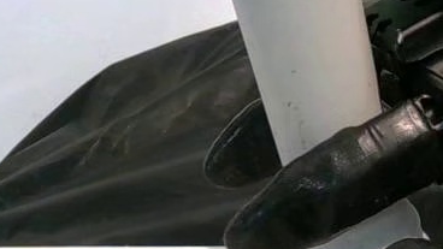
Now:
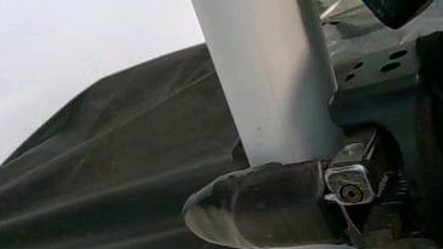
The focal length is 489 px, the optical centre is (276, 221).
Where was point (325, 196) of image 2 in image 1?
moved
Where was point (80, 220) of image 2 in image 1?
[94, 207]
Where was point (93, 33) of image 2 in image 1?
[105, 17]
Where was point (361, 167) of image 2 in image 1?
moved
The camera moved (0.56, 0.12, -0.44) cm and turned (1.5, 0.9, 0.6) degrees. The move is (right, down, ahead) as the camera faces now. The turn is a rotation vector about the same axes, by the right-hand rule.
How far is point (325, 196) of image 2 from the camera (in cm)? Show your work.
Match in image 1: it moved, so can't triangulate
Depth: about 13.3 cm
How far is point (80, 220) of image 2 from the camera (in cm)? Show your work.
Match in image 1: (94, 207)
Lens distortion: small
Corrected for the turn = (94, 207) rotated by (-1.5, -0.9, -0.6) degrees = (85, 222)
Shift in x = 85 - 80 = 5 px, too small to triangulate
Depth: about 35.1 cm
